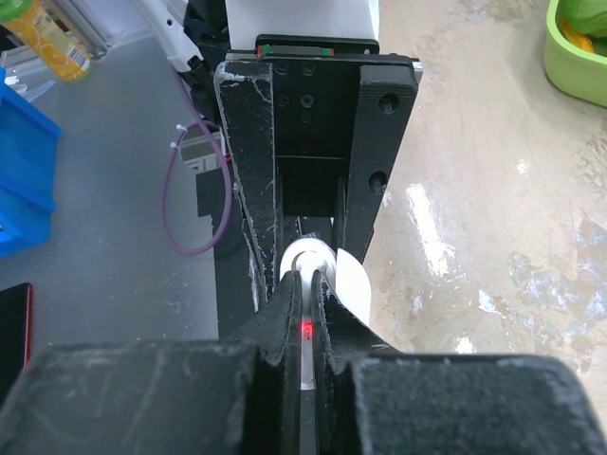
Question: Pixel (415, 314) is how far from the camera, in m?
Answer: 0.392 m from the camera.

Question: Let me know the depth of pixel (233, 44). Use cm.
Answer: The depth is 14.9 cm.

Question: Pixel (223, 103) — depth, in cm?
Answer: It's 13.8 cm away.

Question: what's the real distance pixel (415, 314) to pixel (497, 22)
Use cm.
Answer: ~42.3 cm

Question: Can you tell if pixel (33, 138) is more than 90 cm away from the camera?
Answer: No

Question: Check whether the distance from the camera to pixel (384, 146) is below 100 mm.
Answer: No

